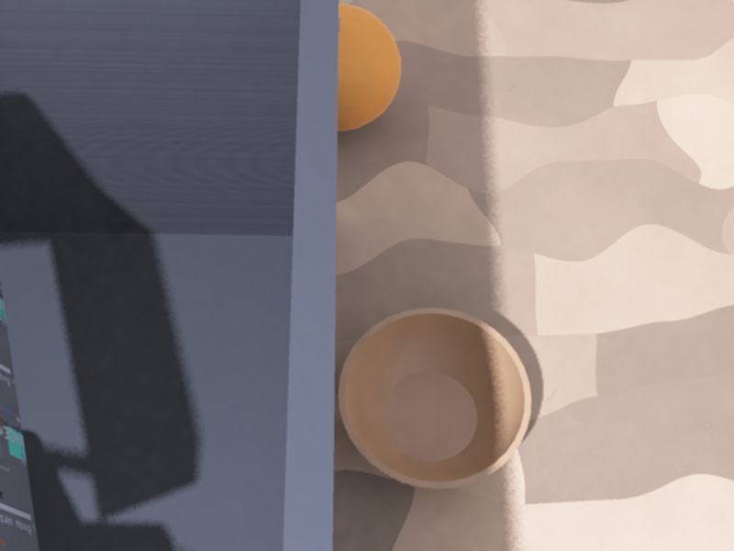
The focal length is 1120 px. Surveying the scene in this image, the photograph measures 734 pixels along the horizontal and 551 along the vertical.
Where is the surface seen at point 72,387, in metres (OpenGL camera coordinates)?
(-0.145, -0.055, -0.550)

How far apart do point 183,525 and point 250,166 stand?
0.17 meters

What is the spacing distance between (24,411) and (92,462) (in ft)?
0.14

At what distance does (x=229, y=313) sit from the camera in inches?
22.52

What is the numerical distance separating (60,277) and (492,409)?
23.1cm

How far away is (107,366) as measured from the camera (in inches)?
21.89

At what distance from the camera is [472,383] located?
1.820ft

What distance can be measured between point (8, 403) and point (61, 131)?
0.493 ft

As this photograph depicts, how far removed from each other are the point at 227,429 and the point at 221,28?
198mm

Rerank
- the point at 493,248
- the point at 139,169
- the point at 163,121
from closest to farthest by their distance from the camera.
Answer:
the point at 163,121
the point at 139,169
the point at 493,248

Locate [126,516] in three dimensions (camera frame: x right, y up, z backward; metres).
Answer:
(-0.112, -0.112, -0.521)

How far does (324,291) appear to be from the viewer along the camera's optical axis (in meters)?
0.34

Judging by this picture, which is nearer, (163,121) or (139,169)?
(163,121)

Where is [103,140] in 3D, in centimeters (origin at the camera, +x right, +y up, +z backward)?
(-12.2, 6.2, -51.7)

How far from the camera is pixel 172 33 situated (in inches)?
17.72

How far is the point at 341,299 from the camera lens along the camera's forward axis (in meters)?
0.58

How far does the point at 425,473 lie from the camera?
1.733ft

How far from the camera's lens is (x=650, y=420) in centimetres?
55.6

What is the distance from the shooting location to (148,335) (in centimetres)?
56.5

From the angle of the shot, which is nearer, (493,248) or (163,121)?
(163,121)

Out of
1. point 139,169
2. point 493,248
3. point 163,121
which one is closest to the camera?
point 163,121

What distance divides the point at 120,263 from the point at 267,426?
0.12 m
